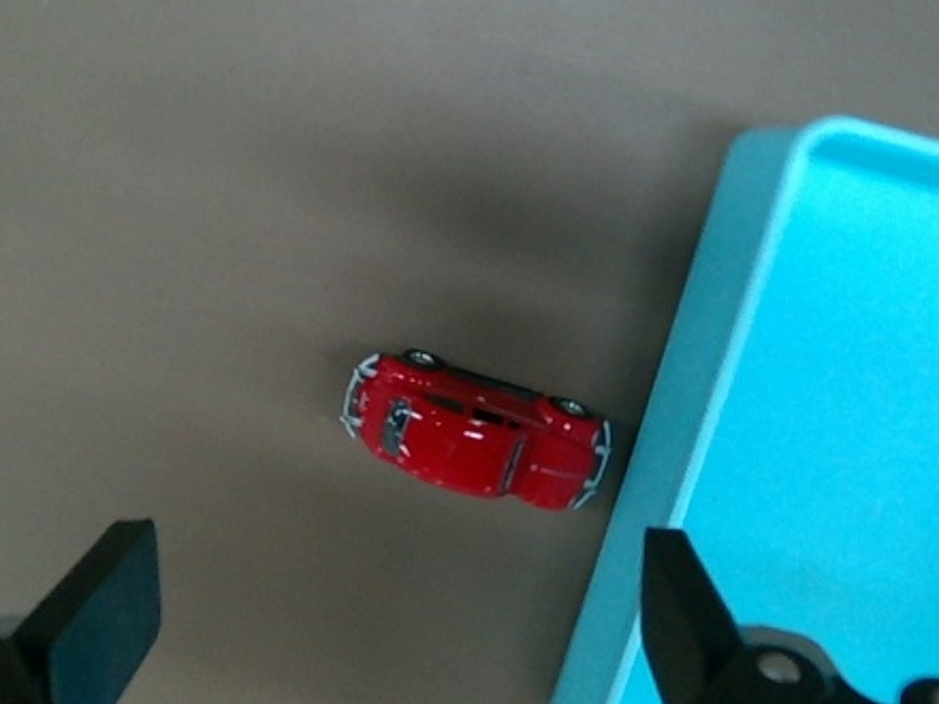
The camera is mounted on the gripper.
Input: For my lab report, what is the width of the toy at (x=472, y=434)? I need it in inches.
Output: about 1.9 inches
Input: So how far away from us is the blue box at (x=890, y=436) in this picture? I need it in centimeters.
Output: about 36.3 centimeters
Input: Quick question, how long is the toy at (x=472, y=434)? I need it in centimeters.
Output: about 11.3 centimeters
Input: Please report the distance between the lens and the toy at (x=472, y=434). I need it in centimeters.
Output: about 33.3 centimeters
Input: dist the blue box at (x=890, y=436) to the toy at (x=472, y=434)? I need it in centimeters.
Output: about 18.8 centimeters
